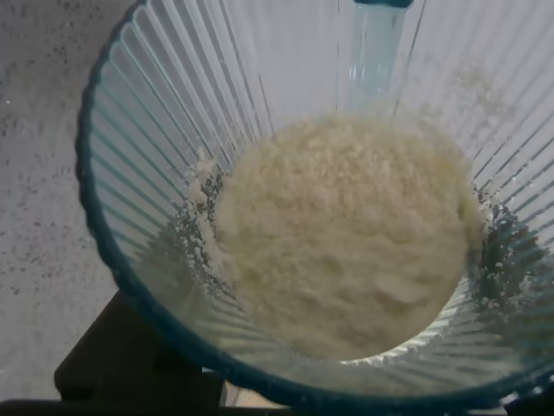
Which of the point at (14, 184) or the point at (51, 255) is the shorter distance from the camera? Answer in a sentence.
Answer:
Measured from the camera, the closer of the point at (14, 184) and the point at (51, 255) is the point at (14, 184).
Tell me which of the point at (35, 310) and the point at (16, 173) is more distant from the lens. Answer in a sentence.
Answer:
Of the point at (35, 310) and the point at (16, 173), the one sitting further away is the point at (35, 310).
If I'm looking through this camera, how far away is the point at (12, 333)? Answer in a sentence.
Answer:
The distance between the lens and the point at (12, 333) is 258 millimeters.
